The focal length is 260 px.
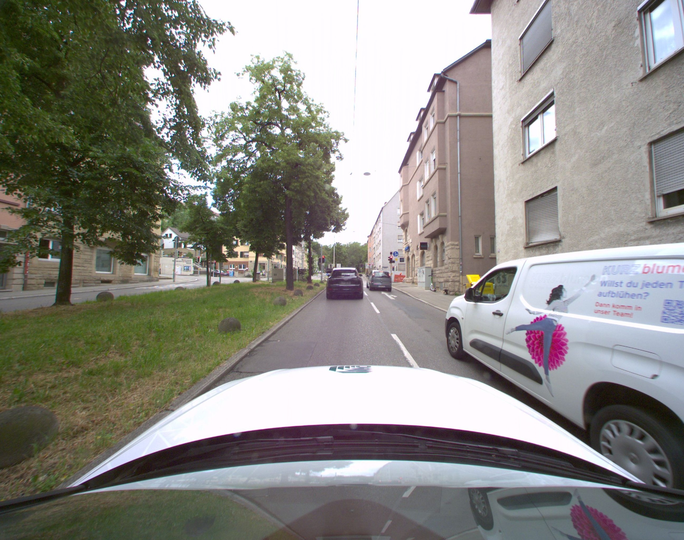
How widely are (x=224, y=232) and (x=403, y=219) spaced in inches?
764

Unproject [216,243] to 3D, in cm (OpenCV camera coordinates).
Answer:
(-771, -144, 1513)

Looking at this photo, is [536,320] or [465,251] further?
[465,251]

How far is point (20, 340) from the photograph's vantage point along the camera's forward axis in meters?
4.09

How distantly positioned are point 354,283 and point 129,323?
907 cm

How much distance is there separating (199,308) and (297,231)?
1098 centimetres

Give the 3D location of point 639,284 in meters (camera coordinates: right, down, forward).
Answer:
(2.12, 0.11, 1.85)

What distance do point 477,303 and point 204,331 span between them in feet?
17.8

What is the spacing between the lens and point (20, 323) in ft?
17.1

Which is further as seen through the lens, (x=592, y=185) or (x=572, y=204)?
(x=572, y=204)

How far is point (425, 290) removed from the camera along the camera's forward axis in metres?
18.6

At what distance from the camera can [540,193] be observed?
8.80 meters

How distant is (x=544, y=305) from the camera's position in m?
2.67

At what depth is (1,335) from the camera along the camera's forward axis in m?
4.51

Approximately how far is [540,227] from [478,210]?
26.8 feet

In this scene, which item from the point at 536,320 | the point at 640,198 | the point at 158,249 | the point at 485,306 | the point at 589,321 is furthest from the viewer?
the point at 158,249

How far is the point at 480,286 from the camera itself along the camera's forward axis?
13.4 feet

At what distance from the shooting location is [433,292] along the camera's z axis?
691 inches

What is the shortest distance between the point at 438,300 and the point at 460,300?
9745 mm

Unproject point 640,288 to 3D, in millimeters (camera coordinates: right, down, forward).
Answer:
(2108, 141, 1836)

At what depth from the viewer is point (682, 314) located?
1580 mm

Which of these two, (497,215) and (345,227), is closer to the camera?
(497,215)

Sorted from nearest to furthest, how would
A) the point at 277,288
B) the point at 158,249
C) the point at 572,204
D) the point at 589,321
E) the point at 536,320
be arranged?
1. the point at 589,321
2. the point at 536,320
3. the point at 572,204
4. the point at 158,249
5. the point at 277,288
